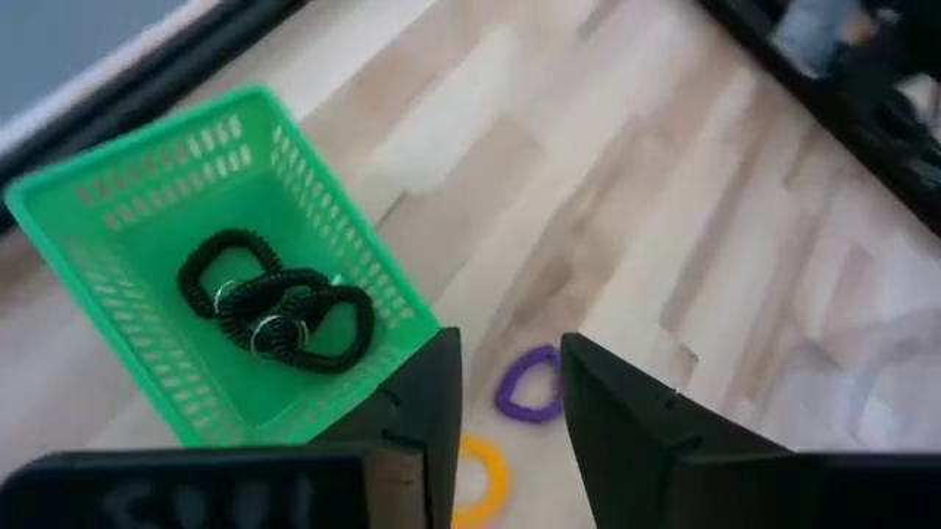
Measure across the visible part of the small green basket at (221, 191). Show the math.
Physical size ≈ 11.3 cm
Opposite edges: (113, 348), (337, 183)
Size in pixels = √((337 − 113)² + (348 − 183)²) = 278 px
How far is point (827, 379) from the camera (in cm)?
37.6
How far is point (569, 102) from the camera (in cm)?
35.7
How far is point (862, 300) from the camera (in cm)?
41.1
